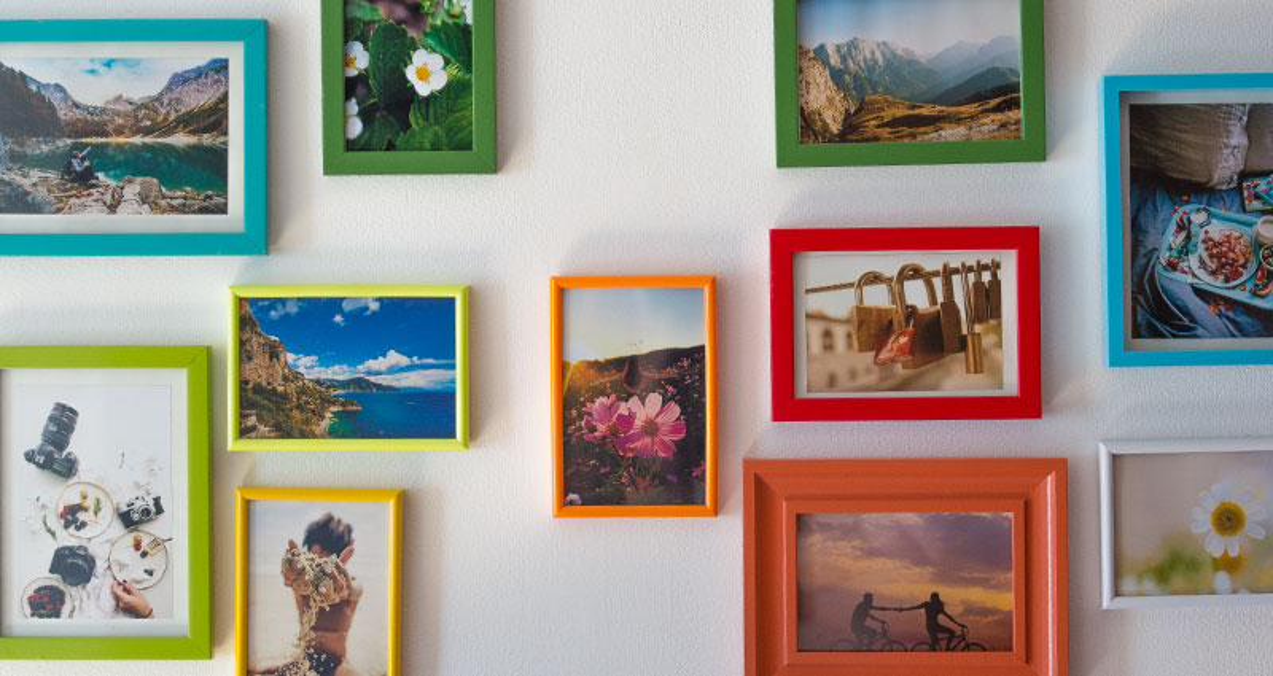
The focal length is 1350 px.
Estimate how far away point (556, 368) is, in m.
0.937
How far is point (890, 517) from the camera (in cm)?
94.7
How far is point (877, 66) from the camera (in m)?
0.938
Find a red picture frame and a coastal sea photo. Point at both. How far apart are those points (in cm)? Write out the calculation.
Red picture frame: pixel (899, 245), depth ≈ 93.7 cm
Coastal sea photo: pixel (349, 368), depth ≈ 94.2 cm
Offset across the image ≈ 39.4 cm
Depth offset = 94.2 - 93.7 = 0.5 cm
Distance = sqrt(offset across the image^2 + depth offset^2) = sqrt(39.4^2 + 0.5^2) = 39.4 cm
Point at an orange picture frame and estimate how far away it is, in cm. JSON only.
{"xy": [562, 380], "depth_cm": 94.0}
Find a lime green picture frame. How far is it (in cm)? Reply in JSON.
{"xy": [354, 291], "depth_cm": 93.7}
